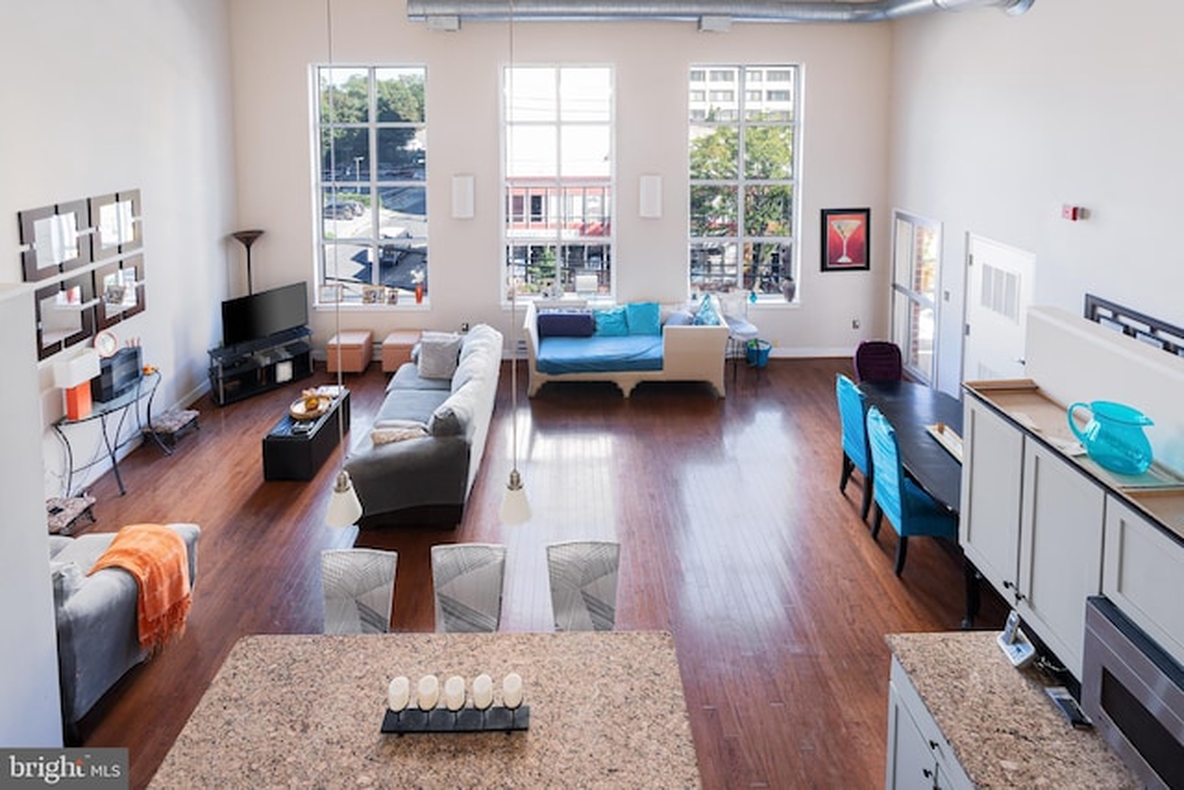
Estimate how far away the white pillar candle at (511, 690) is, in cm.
430.1
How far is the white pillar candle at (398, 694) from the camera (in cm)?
428.1
